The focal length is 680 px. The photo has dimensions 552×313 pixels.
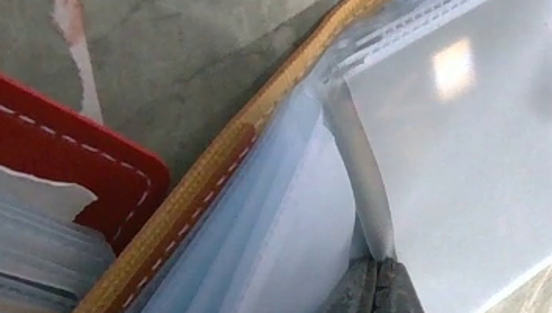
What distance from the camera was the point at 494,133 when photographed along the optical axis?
13.9cm

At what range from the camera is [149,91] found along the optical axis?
104 mm

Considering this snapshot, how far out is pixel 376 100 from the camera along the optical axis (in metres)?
0.118

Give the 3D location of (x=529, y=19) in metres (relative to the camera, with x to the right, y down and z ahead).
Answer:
(0.051, -0.028, 0.132)

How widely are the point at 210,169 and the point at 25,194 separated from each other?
0.082 feet

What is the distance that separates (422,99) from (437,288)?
5.1cm

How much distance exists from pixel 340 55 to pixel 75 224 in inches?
1.93

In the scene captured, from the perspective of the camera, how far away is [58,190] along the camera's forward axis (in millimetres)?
90

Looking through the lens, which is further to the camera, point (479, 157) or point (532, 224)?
point (532, 224)

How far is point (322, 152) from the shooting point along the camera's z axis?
0.111m

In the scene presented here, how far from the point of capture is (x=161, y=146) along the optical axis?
0.108 m

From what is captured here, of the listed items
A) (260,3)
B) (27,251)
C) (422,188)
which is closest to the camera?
(27,251)

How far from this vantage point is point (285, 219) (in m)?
0.101

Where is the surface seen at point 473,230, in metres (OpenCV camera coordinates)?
(0.045, 0.017, 0.150)

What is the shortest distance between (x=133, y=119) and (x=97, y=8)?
17mm

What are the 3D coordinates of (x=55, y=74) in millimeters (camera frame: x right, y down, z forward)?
(-28, -10, 94)

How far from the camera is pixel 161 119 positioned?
106 millimetres

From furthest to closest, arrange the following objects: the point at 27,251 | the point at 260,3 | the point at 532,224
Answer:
1. the point at 532,224
2. the point at 260,3
3. the point at 27,251

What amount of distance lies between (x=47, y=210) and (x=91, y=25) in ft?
0.081

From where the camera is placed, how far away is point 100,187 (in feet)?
0.312

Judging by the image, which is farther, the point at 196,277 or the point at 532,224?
the point at 532,224

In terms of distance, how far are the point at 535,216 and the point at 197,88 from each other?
0.319 ft
